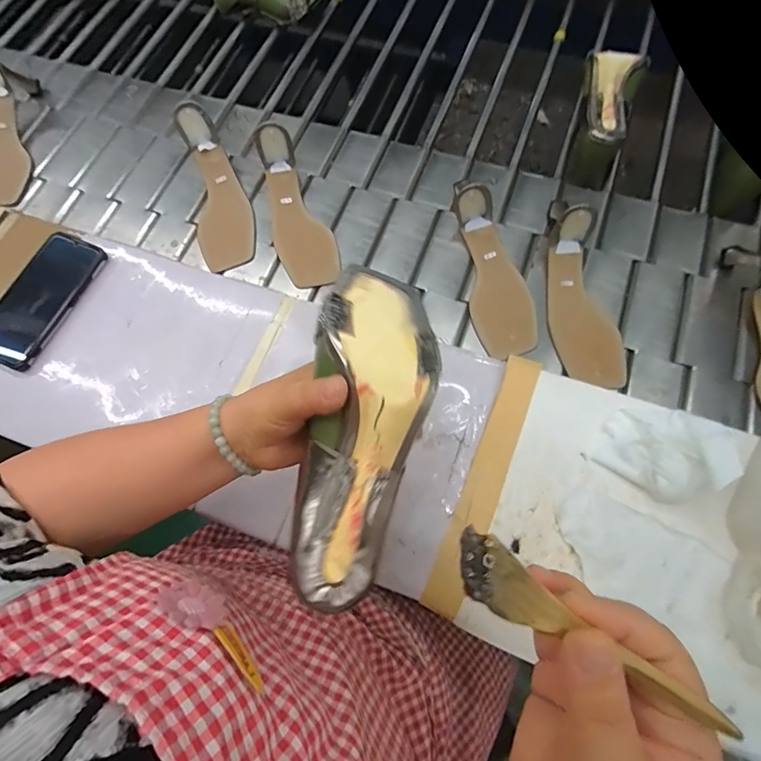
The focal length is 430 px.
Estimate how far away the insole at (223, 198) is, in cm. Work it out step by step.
Edges: (194, 102), (227, 271)
Actual size: about 23.3 cm
Size in the image = sqrt((227 - 194)^2 + (271 - 102)^2) = 172 px
Distance = focal length * actual size / size in the image = 430 * 23.3 / 172 = 58.2 cm
